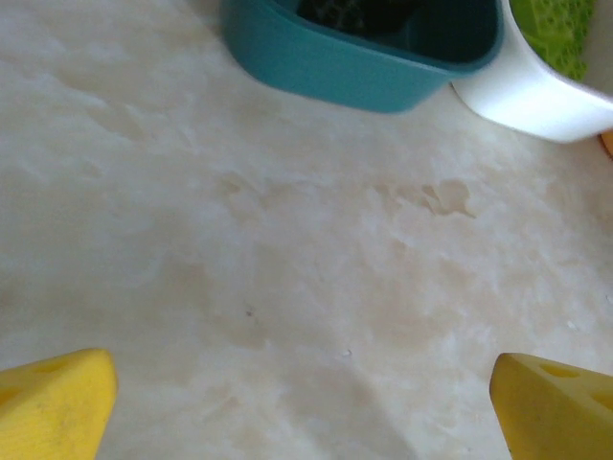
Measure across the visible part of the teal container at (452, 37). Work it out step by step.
Physical span ≈ 14.3 cm
Edge pixels: (234, 56), (494, 56)
Span in the image = 494 - 234 = 260 px
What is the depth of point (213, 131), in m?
0.21
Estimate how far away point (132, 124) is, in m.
0.20
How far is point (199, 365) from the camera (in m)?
0.18
